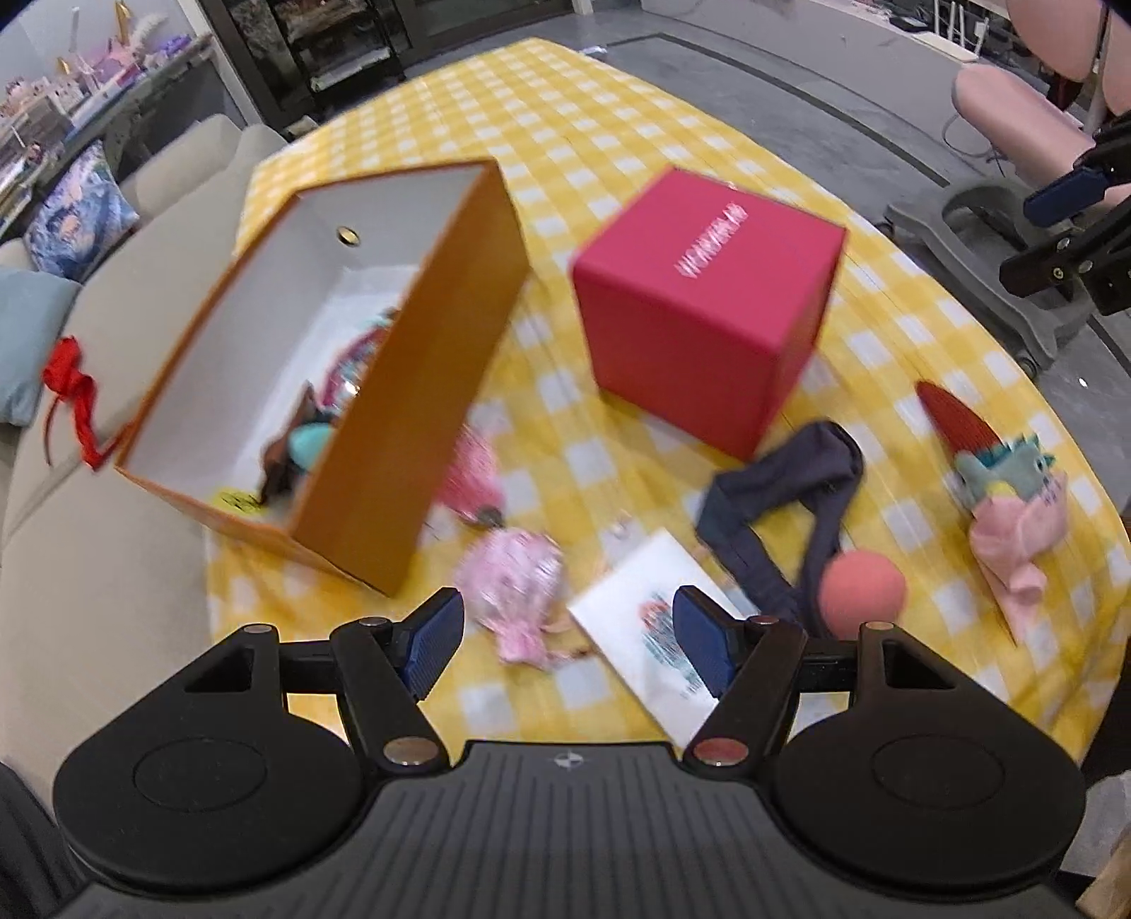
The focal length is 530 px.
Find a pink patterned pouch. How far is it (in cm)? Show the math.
Pixel: (513, 580)
Edges: (497, 652), (516, 528)
Size in the image = sqrt((516 - 497)^2 + (652 - 528)^2) = 125 px
Physical size ≈ 6.9 cm
Depth = focal length * physical size / size in the image = 530 * 6.9 / 125 = 29.3 cm
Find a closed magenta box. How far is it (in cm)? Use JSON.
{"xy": [707, 305], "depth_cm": 22.5}
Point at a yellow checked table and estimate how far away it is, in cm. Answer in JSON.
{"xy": [566, 156], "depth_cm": 49.3}
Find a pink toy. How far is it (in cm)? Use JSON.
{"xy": [471, 474], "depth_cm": 33.6}
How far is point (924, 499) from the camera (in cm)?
27.2
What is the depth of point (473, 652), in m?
0.282
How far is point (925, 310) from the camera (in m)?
0.330
